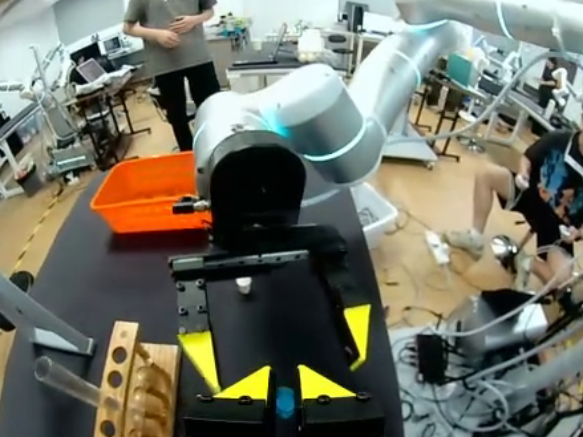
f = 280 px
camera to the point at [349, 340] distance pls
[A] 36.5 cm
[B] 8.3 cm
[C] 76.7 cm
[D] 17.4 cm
D

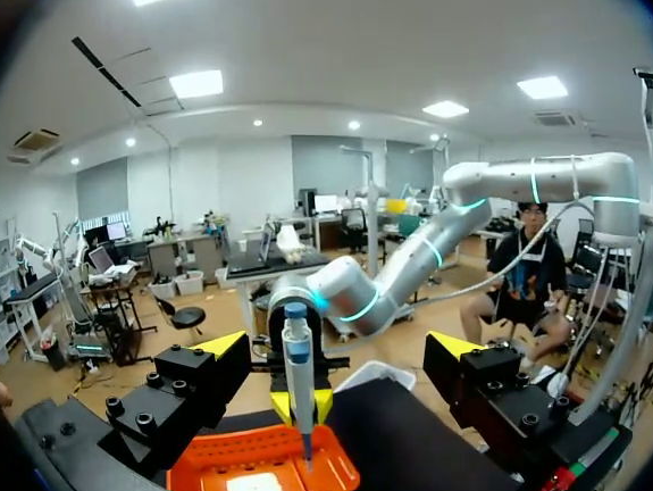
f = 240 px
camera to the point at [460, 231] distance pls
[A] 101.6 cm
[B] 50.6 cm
B

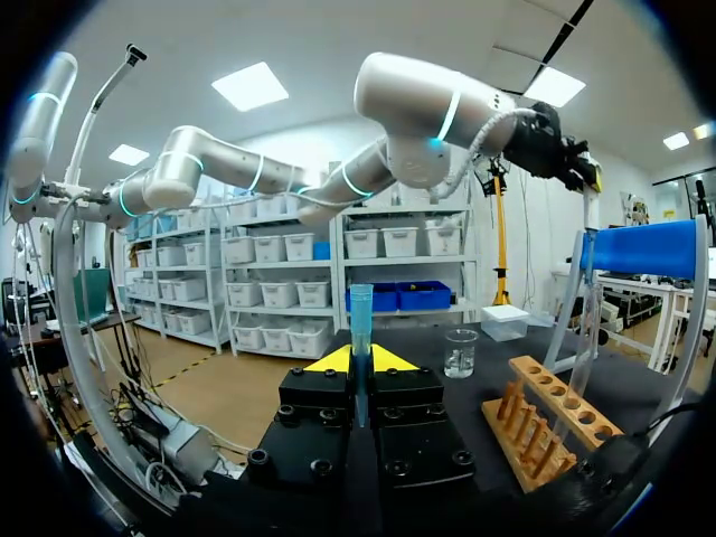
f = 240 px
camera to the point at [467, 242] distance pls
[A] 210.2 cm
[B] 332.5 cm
A

